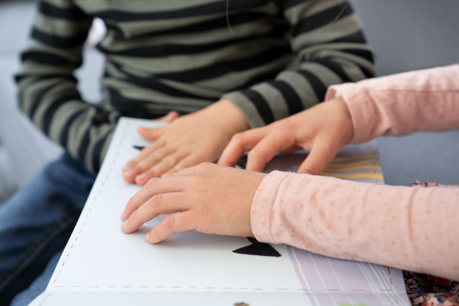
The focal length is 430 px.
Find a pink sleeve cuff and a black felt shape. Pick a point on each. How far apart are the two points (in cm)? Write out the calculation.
Pink sleeve cuff: pixel (265, 206), depth ~ 40.4 cm
Black felt shape: pixel (258, 249), depth ~ 41.8 cm
Offset across the image ~ 4.4 cm
Depth offset = 41.8 - 40.4 = 1.4 cm
Distance = sqrt(offset across the image**2 + depth offset**2) = sqrt(4.4**2 + 1.4**2) = 4.6 cm
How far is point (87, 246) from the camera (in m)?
0.41
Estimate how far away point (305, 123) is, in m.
0.50
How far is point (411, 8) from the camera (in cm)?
40.1
